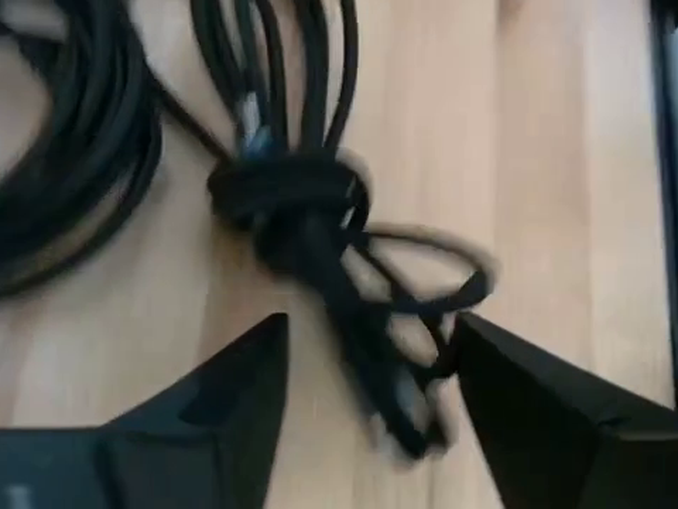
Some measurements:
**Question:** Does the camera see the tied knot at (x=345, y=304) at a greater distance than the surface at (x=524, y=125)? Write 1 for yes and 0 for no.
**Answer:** 0

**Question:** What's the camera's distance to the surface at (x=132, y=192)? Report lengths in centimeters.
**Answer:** 10.6 centimeters

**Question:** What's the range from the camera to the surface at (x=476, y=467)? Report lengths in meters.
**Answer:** 0.138 meters

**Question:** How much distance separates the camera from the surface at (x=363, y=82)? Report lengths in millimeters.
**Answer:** 145 millimeters

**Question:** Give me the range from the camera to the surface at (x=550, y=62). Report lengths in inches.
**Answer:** 7.1 inches

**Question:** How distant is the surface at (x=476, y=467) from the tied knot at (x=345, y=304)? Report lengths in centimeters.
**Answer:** 7.4 centimeters

